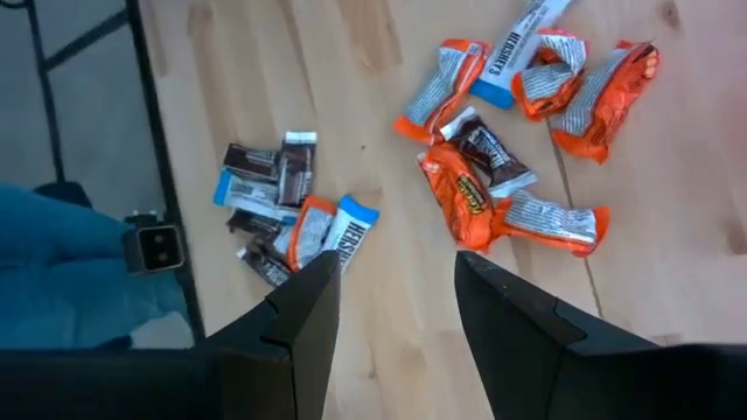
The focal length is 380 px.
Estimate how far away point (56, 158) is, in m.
1.88
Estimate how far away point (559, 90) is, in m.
0.24
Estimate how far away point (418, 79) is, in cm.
29.9
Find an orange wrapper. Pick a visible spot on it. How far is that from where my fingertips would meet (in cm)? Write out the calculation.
Where the fingertips would meet: at (408, 273), depth: about 10.9 cm
Orange wrapper: at (460, 193), depth: about 27.2 cm
Forward = object depth - fingertip depth = 27.2 - 10.9 = 16.3 cm
Right of the fingertips: about 5.3 cm
Down from the fingertips: about -3.0 cm
Distance = sqrt(forward^2 + right^2 + down^2) = sqrt(16.3^2 + 5.3^2 + (-3.0)^2) = 17.4 cm
